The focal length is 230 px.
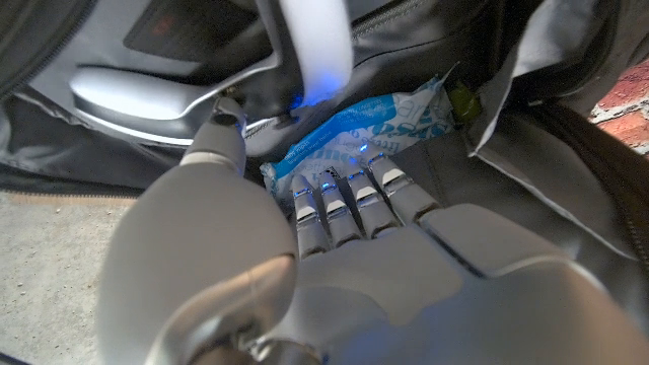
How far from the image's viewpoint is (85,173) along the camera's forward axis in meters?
0.166

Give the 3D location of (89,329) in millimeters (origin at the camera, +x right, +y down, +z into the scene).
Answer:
(-564, 318, 555)

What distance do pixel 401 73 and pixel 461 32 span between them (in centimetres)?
4.8

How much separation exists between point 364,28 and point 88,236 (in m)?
0.773

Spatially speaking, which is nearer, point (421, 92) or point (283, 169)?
point (421, 92)

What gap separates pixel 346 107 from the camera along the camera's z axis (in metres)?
0.225

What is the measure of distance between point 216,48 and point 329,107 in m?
0.121

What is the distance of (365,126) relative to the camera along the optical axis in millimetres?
224

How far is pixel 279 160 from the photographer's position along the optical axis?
0.913 ft

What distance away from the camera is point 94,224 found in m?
0.579

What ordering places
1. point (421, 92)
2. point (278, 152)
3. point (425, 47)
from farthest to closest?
point (278, 152) → point (421, 92) → point (425, 47)

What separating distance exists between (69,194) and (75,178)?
1.1cm

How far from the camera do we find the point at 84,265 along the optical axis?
1.848 feet

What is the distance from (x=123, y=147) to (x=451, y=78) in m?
0.301

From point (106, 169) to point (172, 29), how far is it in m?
0.135

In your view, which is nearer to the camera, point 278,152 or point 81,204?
point 278,152

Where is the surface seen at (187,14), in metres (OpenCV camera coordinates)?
(-0.059, -0.071, 0.100)

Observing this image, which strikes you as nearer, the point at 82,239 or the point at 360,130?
the point at 360,130

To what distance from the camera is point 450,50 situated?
184mm

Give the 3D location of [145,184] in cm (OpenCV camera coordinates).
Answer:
(-15.1, -0.4, 19.6)

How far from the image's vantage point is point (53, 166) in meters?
0.152

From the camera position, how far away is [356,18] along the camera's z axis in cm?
14.8

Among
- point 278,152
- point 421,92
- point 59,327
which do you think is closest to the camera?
point 421,92
